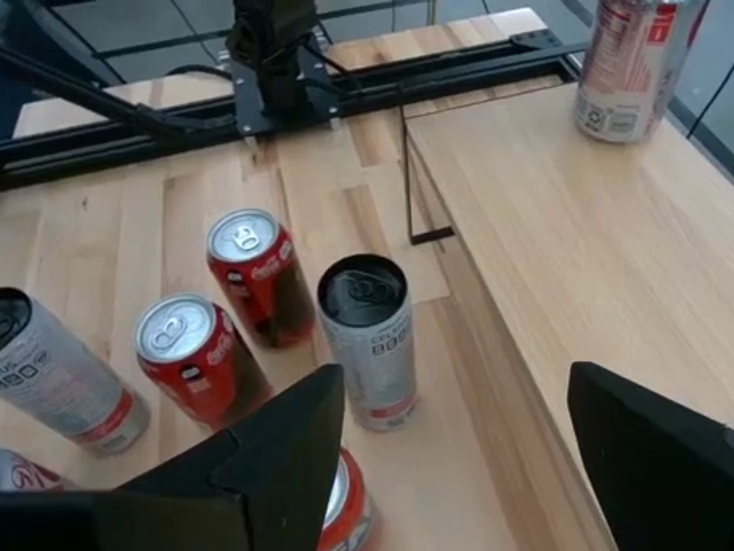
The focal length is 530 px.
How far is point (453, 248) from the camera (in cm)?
53.7
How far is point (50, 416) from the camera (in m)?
0.358
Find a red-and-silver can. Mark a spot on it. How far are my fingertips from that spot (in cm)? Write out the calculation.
Where the fingertips would meet: pixel (464, 380), depth ≈ 10.9 cm
Red-and-silver can: pixel (644, 34), depth ≈ 32.9 cm
Forward = object depth - fingertip depth = 32.9 - 10.9 = 22.0 cm
Right of the fingertips ≈ 13.6 cm
Down from the fingertips ≈ -18.1 cm
Distance = √(forward² + right² + down²) = √(22.0² + 13.6² + (-18.1)²) = 31.6 cm
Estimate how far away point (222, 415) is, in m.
0.388
